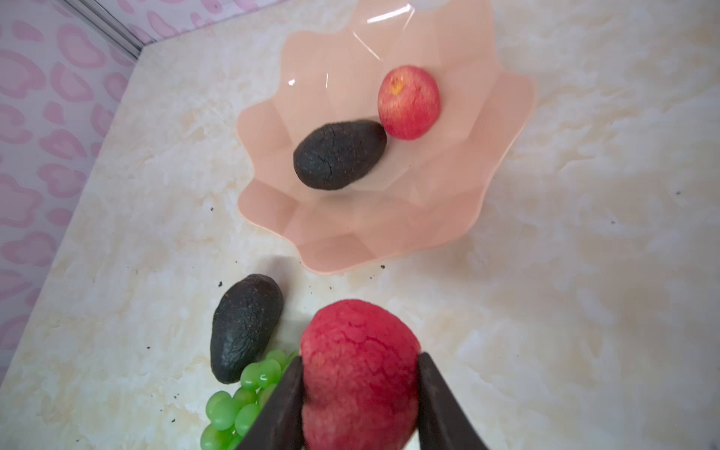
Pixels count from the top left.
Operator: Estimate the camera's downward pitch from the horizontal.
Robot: 64°
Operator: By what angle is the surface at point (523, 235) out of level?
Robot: 0°
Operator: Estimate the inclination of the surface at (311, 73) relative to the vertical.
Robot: 41°
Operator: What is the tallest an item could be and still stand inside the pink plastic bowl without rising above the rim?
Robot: 59mm
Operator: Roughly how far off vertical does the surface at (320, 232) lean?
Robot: 47°
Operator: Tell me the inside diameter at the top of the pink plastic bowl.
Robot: 233mm
